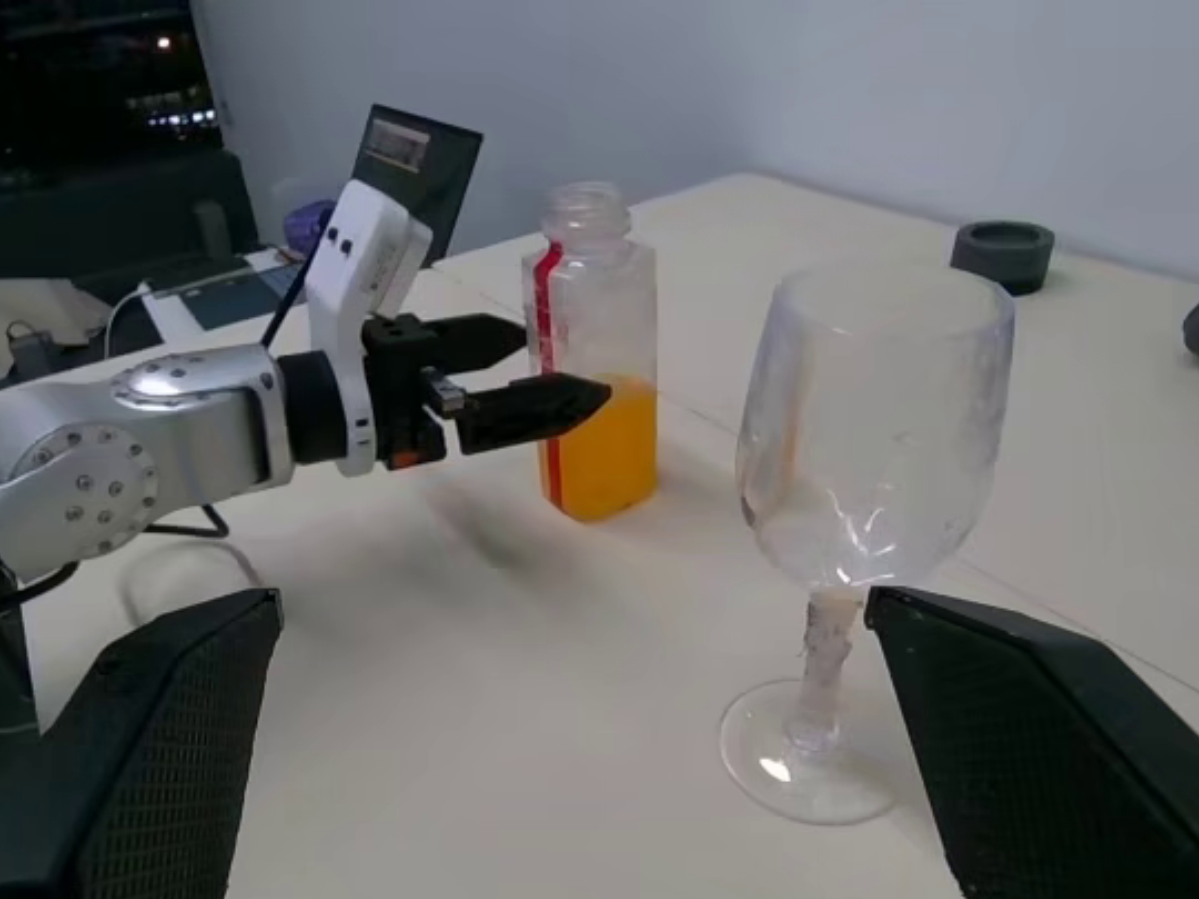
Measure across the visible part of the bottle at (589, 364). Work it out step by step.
True size ≈ 15.5 cm
Opposite edges: (589, 185), (589, 520)
Apparent size = 520 - 185 = 335 px
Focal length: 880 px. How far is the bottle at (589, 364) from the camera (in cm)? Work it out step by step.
Distance = focal length * true size / apparent size = 880 * 15.5 / 335 = 40.7 cm
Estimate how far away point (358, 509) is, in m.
0.457
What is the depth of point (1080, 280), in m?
0.585
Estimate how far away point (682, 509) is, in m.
0.432
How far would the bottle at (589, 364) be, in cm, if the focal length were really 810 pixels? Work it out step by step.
Distance = focal length * true size / apparent size = 810 * 15.5 / 335 = 37.5 cm
